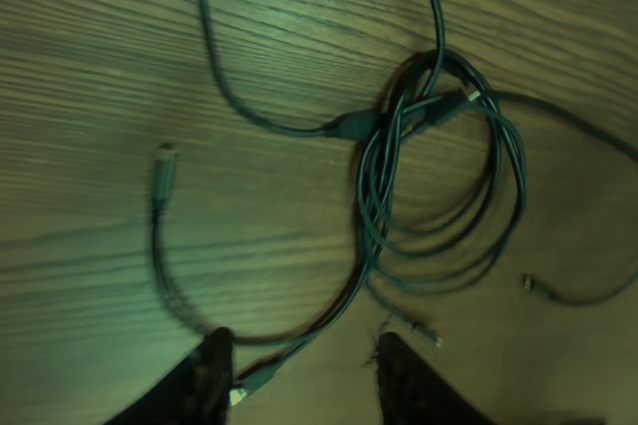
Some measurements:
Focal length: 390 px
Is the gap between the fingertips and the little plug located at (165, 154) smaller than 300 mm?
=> Yes.
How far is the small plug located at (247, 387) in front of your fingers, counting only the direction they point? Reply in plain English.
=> For the fingertips to be even with the small plug located at (247, 387), the arm must advance 127 mm.
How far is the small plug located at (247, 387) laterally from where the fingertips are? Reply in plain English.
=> For the fingers to line up with the small plug located at (247, 387), the hand should shift 47 mm left.
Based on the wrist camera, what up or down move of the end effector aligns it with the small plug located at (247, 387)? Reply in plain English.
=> In the gripper's frame, the small plug located at (247, 387) sits relative to its pointing line, up or down, at 169 mm down.
